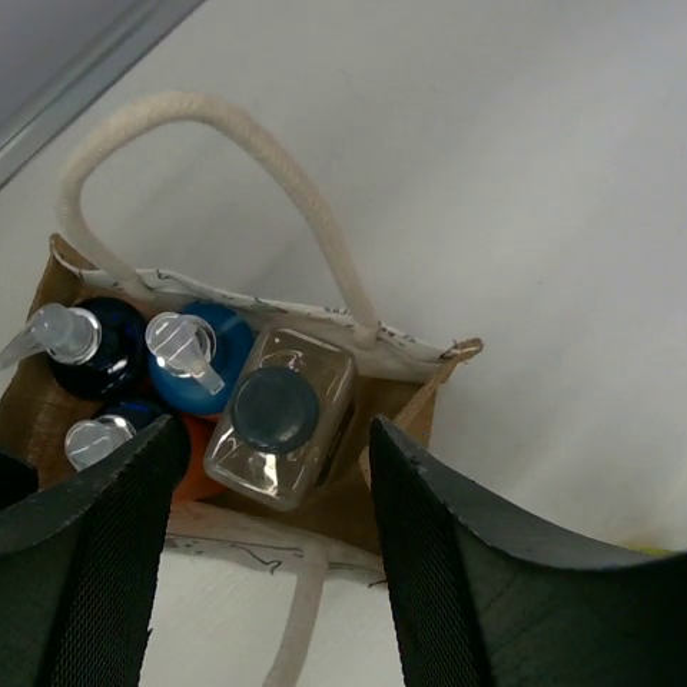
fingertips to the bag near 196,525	15.3 cm
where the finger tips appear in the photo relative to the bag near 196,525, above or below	above
